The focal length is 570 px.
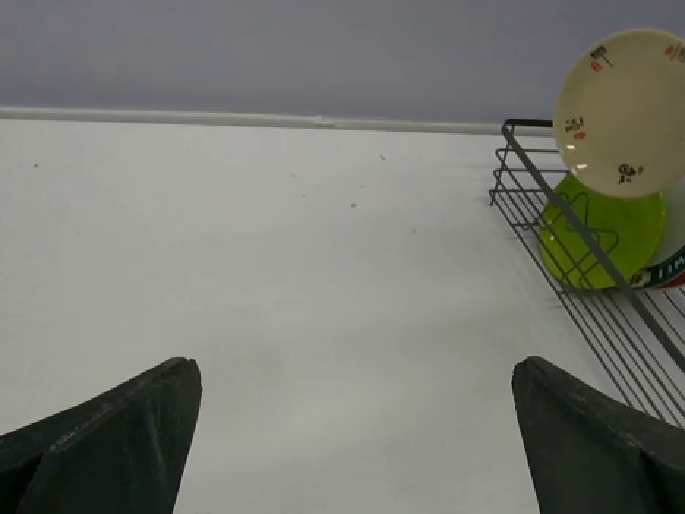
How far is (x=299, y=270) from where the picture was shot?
1.878ft

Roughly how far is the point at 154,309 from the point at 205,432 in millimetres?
125

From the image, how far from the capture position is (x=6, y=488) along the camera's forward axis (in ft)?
0.242

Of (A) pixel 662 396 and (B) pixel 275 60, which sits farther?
(B) pixel 275 60

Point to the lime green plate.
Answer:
(600,235)

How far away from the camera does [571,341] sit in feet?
1.944

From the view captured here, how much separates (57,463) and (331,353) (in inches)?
16.92

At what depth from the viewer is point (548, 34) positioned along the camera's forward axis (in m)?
0.805

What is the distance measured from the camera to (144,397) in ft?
0.382

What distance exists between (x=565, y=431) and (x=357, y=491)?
35.1 cm

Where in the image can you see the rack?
(682,353)

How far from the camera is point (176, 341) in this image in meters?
0.482

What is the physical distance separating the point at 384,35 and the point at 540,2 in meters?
0.221

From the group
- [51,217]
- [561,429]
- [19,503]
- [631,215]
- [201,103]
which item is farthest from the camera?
[201,103]

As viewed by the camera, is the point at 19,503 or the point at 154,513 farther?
the point at 154,513

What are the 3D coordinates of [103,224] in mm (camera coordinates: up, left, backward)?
(29, 224, -555)

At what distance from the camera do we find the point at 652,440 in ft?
0.273

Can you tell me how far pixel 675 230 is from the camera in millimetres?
579

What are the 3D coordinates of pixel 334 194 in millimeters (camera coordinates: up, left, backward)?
(71, 8, -668)
